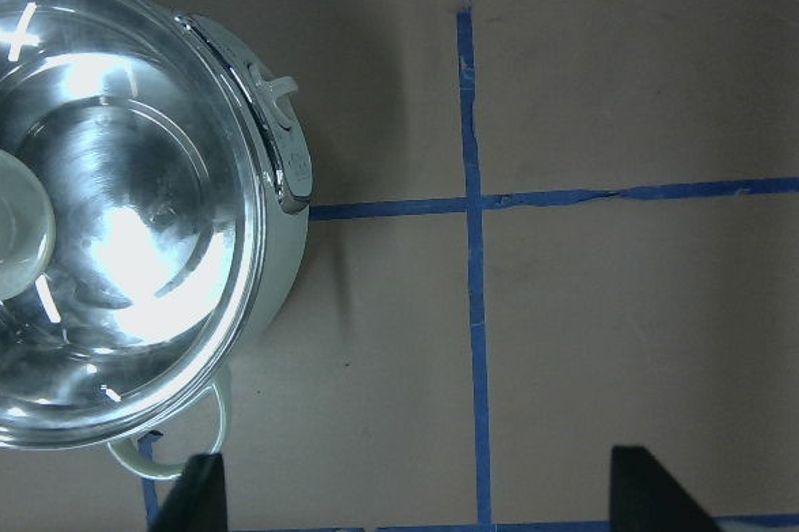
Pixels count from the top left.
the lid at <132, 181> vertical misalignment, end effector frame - up 6.5 cm
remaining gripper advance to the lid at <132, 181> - 22.4 cm
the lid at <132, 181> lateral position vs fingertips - left 15.1 cm
